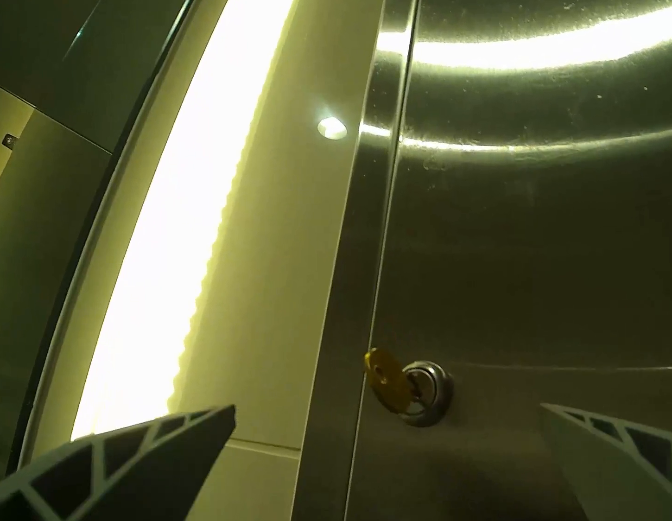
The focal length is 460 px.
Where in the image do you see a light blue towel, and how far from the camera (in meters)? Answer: Light blue towel not visible.
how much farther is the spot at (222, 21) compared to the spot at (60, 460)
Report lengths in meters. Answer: About 0.275 m.
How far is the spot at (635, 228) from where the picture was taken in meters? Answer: About 0.123 m.
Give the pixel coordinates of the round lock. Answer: (427, 391)
